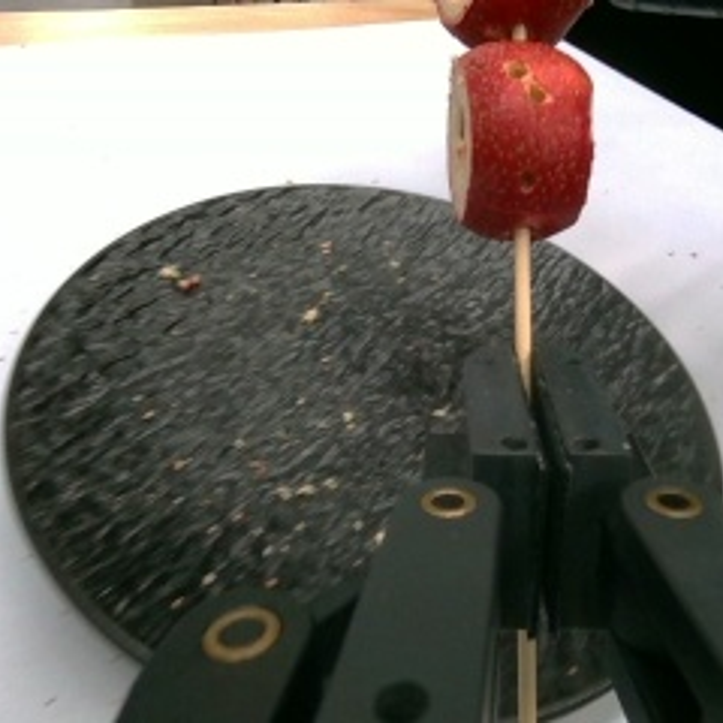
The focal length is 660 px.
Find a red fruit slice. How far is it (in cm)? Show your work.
Location: (519, 128)
Opposite edges: (521, 43), (521, 227)
Size in pixels = 227 − 43 = 184 px
Actual size ≈ 2.7 cm
Depth = focal length × actual size / size in pixels = 660 × 2.7 / 184 = 9.7 cm
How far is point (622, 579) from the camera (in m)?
0.072
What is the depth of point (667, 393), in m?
0.229
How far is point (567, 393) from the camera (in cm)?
9.1
